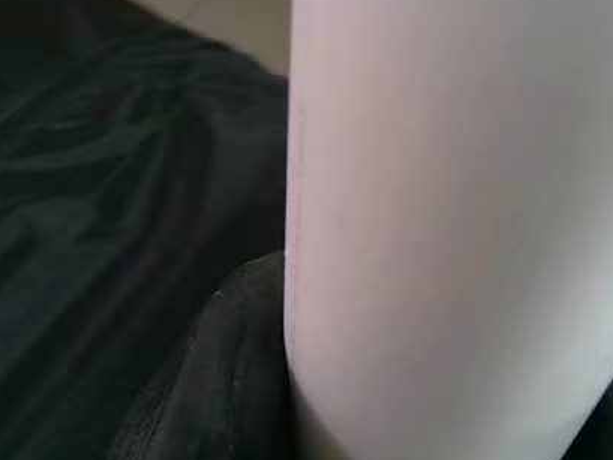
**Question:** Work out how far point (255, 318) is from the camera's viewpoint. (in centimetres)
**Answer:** 6.9 cm.

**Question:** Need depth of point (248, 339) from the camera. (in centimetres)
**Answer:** 6.6 cm.

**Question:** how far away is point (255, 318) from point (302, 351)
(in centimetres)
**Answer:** 0.8 cm.

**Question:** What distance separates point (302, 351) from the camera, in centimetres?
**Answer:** 6.3 cm.

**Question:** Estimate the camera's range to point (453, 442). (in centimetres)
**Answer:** 6.0 cm.

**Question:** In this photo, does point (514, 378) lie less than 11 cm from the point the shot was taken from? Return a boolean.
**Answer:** True

